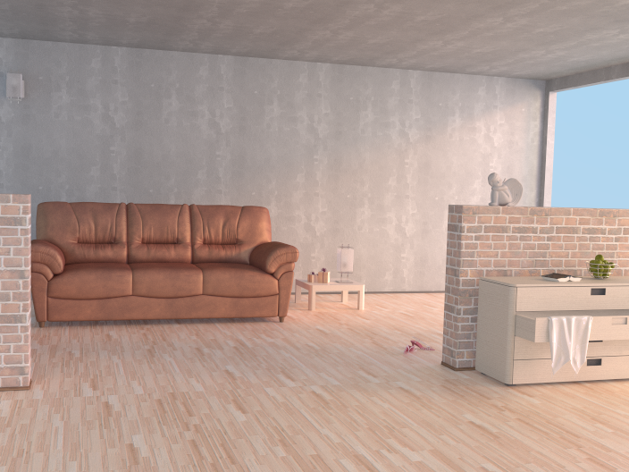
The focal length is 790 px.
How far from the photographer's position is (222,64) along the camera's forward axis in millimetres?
8137

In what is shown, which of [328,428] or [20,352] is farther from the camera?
[20,352]

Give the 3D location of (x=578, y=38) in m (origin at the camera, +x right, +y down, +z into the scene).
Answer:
(2.24, -1.67, 6.75)

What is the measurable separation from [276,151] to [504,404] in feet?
15.4

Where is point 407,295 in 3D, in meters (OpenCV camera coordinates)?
(1.03, 0.65, 8.69)

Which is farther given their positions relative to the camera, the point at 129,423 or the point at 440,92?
the point at 440,92

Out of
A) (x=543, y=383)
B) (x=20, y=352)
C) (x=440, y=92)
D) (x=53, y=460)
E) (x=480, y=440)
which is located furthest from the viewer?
(x=440, y=92)

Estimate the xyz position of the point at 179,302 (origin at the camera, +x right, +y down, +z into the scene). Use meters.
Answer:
(-1.10, 0.54, 6.42)

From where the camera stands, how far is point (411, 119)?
28.8 ft

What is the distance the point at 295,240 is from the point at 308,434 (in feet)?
16.1

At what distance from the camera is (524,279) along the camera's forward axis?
4.90 m

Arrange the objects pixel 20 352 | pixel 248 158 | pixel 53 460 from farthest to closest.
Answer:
1. pixel 248 158
2. pixel 20 352
3. pixel 53 460

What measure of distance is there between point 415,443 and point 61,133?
5.45 meters

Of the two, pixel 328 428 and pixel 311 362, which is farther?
pixel 311 362

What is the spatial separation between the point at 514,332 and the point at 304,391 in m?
1.28

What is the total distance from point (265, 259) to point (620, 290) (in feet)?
9.60

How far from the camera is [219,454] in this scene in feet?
11.0

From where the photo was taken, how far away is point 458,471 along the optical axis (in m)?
3.21

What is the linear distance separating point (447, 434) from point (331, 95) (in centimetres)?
538

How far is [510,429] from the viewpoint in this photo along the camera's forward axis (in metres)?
3.81

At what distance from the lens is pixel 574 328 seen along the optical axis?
4.49 m

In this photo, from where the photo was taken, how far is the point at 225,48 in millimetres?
7758

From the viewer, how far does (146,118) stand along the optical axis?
7953mm
